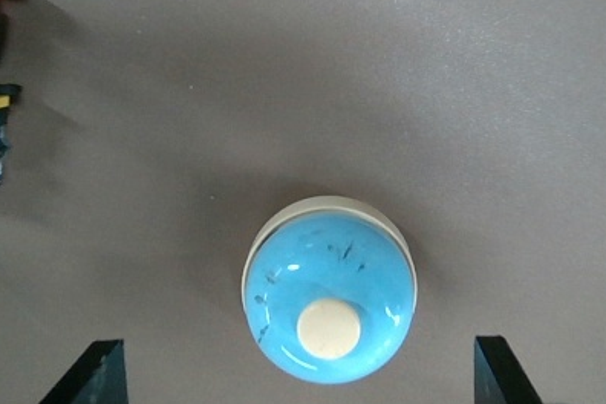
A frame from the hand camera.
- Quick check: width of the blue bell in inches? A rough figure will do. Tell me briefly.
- 2 inches wide.
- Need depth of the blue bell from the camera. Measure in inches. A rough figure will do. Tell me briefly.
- Looks like 7 inches.
